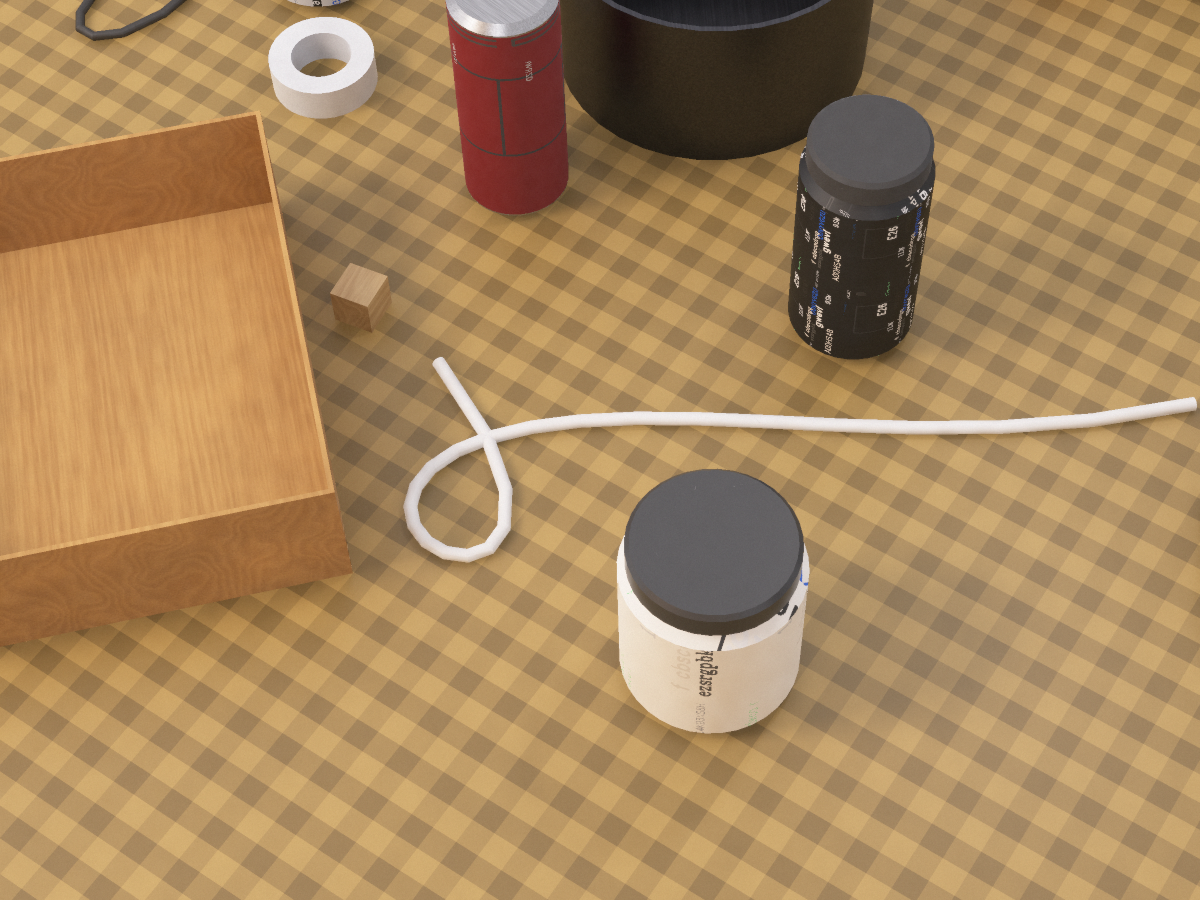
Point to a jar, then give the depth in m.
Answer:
(711, 600), 0.863 m

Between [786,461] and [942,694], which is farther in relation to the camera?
[786,461]

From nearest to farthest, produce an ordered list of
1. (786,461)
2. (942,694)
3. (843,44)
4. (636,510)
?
(636,510) → (942,694) → (786,461) → (843,44)

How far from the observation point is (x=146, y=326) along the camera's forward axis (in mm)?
1067

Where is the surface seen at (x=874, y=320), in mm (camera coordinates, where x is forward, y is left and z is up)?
(1018, -129, 61)

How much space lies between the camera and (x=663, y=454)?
3.350ft

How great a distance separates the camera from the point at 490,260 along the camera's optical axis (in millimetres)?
1089

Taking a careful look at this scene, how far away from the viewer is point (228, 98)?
1.156 m

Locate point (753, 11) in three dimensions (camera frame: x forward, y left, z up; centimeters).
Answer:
(117.7, -8.3, 23.7)

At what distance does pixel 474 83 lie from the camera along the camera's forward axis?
1.027 metres

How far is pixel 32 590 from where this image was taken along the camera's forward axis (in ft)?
3.086

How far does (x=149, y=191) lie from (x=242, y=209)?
0.049 metres

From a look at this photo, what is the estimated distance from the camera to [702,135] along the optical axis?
1.108 meters

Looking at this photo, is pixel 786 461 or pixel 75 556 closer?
pixel 75 556

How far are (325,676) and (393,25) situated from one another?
15.74 inches

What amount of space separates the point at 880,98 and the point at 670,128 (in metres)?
0.163

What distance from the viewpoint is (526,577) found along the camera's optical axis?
98.5 cm

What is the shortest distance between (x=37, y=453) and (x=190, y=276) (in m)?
0.122
